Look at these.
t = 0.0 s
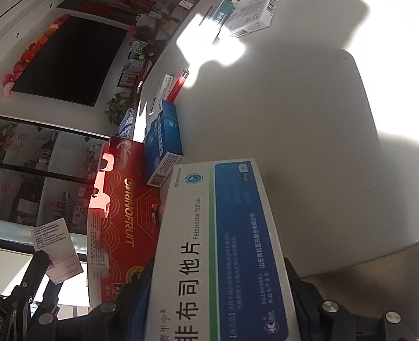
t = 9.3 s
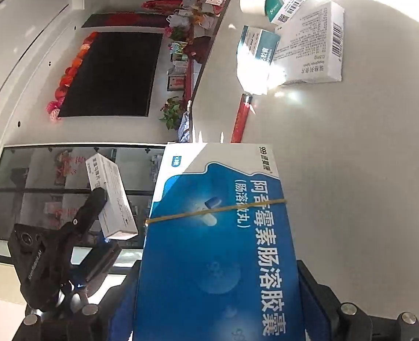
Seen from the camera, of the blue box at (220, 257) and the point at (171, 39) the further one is the point at (171, 39).
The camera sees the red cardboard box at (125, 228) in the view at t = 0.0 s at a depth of 0.274 m.
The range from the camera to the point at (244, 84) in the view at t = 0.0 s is 0.225 m.
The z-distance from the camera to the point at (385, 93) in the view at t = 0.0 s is 0.100 m.
